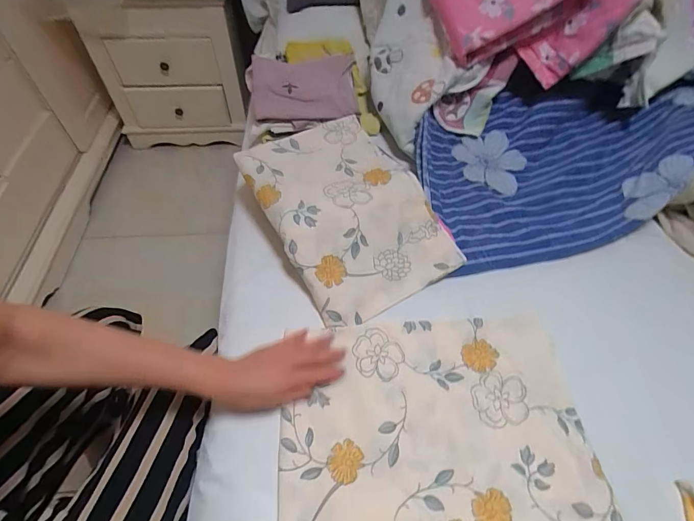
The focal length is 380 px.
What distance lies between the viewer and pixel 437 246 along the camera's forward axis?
2.228 ft

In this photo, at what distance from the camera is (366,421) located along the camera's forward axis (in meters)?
0.52

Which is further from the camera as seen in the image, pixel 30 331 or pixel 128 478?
pixel 128 478

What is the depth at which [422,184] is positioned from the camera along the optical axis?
73.6cm

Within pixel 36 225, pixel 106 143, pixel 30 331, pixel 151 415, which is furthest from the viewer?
pixel 106 143

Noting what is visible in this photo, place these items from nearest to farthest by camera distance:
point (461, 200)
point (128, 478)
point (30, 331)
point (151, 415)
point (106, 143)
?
point (30, 331) < point (128, 478) < point (151, 415) < point (461, 200) < point (106, 143)

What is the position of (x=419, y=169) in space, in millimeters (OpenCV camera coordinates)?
(147, -185, 775)

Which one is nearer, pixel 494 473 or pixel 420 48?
pixel 494 473

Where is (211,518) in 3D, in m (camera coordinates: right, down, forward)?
(-0.161, 0.308, 0.452)

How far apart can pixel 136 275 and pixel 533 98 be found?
1.41m

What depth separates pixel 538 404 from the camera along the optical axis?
0.54m

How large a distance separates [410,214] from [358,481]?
1.400 feet

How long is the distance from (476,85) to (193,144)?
1.15m

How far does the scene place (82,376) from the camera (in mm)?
392

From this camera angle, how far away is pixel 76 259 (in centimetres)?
136.7

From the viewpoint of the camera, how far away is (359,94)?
97.1cm

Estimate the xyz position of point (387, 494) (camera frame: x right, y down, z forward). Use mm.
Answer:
(51, 291, 472)

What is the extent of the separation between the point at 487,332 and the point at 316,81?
0.64 meters

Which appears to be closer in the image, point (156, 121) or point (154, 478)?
point (154, 478)

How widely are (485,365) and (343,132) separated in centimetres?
51.5

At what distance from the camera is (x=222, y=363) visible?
0.48 m

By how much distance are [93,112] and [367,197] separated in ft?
4.31

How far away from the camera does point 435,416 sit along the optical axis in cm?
52.8
